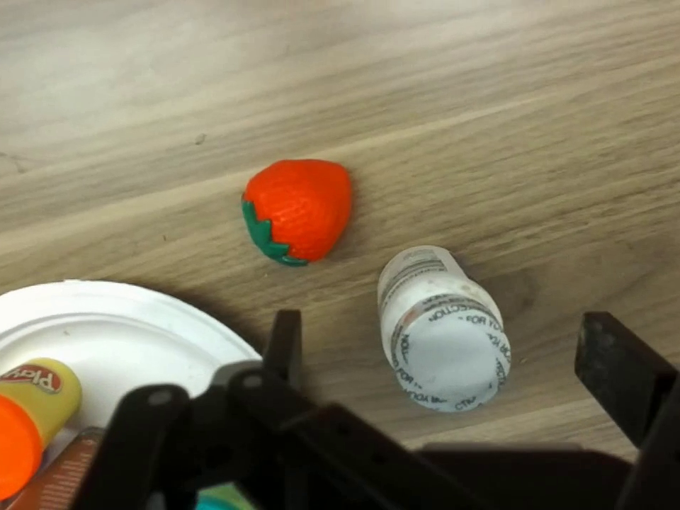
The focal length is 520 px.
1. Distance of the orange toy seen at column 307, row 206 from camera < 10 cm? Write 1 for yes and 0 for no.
0
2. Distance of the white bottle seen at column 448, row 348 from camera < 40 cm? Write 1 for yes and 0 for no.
1
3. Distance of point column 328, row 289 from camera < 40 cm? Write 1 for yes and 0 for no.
1
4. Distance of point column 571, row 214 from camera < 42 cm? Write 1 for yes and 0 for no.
1
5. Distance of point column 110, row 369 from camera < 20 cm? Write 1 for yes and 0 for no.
0
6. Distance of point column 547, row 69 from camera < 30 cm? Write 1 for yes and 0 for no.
1
